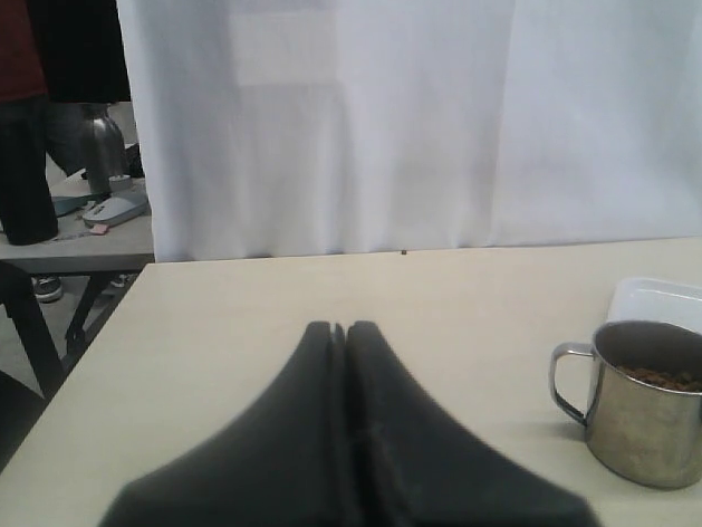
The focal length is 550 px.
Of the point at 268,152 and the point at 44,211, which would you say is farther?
the point at 44,211

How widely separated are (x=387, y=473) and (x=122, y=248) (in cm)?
73.7

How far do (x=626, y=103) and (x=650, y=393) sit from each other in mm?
406

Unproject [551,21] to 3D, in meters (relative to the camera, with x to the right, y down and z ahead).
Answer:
(0.211, -0.253, 0.571)

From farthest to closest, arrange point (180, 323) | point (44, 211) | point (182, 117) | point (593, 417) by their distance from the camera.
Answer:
point (44, 211)
point (182, 117)
point (180, 323)
point (593, 417)

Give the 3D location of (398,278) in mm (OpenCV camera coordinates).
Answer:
(54, 17, 624)

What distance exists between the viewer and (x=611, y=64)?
59.4cm

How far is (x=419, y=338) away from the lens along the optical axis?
1.683ft

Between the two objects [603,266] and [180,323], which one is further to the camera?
[603,266]

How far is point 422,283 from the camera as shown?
611 mm

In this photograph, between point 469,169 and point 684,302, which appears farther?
point 469,169

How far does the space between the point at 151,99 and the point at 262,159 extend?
13.3 centimetres

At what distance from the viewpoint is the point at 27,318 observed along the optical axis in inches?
31.54

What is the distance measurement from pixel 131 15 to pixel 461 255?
0.448 m

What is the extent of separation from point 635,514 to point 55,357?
0.815 meters

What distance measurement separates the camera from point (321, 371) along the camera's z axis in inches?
3.65

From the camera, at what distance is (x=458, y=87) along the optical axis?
23.40 inches

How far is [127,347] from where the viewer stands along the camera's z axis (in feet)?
1.695

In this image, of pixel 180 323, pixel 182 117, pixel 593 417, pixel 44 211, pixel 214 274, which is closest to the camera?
pixel 593 417

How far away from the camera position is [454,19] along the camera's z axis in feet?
1.850

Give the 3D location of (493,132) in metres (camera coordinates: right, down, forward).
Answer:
(0.162, -0.149, 0.619)

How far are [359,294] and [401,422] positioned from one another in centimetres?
51.5

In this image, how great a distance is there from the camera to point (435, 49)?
0.576 metres
